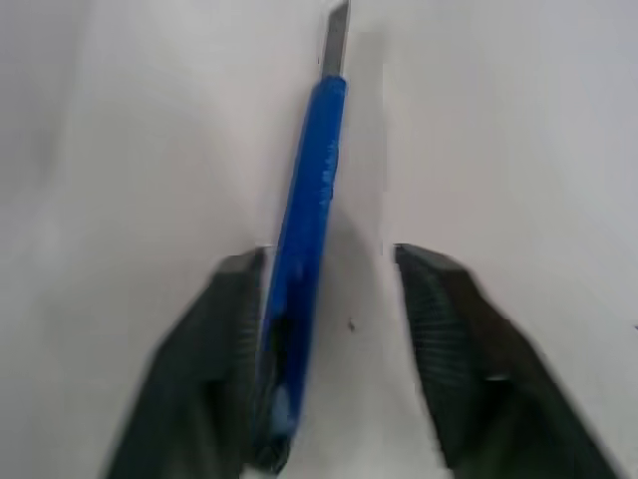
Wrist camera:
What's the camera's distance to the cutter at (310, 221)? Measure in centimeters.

11.3

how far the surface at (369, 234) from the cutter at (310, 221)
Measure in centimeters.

2.3

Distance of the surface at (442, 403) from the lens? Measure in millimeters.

73

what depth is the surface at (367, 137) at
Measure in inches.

5.6

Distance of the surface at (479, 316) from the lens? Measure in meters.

0.068

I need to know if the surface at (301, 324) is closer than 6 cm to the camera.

Nope.

